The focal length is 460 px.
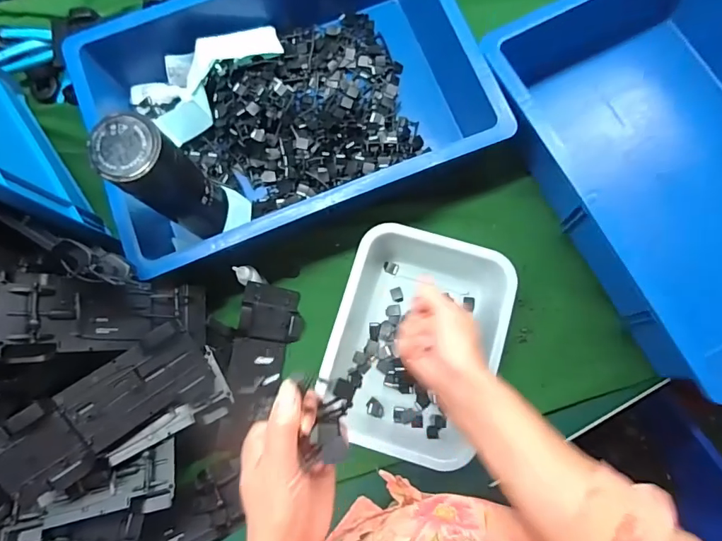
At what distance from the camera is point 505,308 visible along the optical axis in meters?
0.519

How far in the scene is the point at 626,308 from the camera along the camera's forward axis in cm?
49.9

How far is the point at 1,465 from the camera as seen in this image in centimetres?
40.0

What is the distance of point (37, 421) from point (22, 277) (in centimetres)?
13.1

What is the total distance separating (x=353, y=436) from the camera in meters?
0.545

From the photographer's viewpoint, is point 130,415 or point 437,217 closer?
point 130,415

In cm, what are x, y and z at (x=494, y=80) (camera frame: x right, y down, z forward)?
(15.1, -21.5, 51.6)

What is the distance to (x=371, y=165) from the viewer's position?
575mm

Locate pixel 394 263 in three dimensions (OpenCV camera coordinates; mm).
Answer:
(44, -9, 590)

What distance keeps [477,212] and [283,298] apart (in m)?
0.289

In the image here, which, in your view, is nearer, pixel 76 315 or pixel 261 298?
pixel 76 315

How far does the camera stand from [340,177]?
0.581 metres

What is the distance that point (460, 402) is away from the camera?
0.407 m

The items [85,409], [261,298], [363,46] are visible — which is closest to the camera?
[85,409]

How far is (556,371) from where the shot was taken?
591mm

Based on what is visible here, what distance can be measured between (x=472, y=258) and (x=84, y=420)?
0.438 metres

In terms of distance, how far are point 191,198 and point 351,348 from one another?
0.847 ft

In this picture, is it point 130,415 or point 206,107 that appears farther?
point 206,107

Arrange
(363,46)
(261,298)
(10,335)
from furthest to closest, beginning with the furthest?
(363,46), (261,298), (10,335)

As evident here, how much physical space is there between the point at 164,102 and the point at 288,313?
33.3 centimetres

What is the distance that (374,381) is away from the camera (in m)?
0.564

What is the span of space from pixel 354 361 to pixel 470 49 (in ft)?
1.285

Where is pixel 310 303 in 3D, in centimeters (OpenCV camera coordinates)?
(-6.6, 4.2, 58.9)
